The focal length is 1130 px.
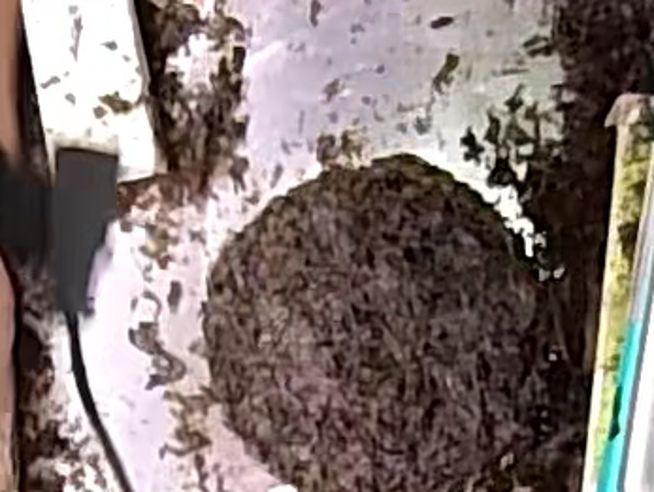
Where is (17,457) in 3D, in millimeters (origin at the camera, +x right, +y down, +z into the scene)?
(-198, 135, 718)

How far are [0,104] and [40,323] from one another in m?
0.346

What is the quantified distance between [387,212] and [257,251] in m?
0.083

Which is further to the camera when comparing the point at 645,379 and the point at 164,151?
the point at 164,151

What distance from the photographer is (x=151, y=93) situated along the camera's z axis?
0.736 metres

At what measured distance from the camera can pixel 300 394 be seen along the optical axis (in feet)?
2.233

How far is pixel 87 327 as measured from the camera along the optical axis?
72.1cm

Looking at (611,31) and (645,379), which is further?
(611,31)

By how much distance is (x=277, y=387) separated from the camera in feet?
2.238

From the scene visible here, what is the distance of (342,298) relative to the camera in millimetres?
679

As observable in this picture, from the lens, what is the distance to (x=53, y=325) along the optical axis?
2.394 ft

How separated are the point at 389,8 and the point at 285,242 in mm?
167

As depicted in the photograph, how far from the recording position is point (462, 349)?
2.193 ft

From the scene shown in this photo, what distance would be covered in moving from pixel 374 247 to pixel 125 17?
218 mm

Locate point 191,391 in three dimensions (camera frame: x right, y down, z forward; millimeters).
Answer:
(-86, 92, 717)

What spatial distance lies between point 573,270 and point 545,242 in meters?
0.024

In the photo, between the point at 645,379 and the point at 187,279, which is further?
the point at 187,279

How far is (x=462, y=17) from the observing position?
0.718m

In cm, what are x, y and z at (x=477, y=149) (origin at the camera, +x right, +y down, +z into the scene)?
(9.4, -6.0, 70.8)

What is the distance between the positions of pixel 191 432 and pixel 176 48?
24.8 cm

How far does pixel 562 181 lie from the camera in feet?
2.292
